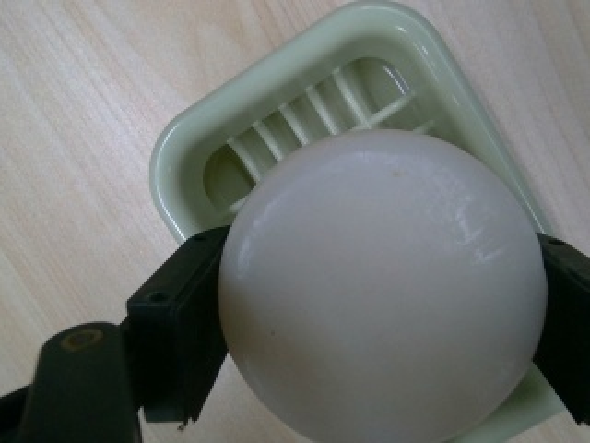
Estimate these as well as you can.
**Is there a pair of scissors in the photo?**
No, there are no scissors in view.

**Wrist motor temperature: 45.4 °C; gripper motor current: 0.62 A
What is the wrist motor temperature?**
The wrist motor temperature is 45.4 °C.

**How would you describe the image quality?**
Slightly soft and grainy

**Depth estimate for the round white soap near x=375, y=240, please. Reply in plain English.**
From the viewpoint of this photo, the round white soap near x=375, y=240 is 6.9 cm away.

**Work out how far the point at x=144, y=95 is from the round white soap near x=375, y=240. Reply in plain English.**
The segment joining the point at x=144, y=95 and the round white soap near x=375, y=240 has a length of 10.4 cm.

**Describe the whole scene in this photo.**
A smooth, round, whitish object is held between two black gripper fingers. Beneath it is a pale green tray with rounded corners and a slatted bottom, resting on a light wood-grain surface.

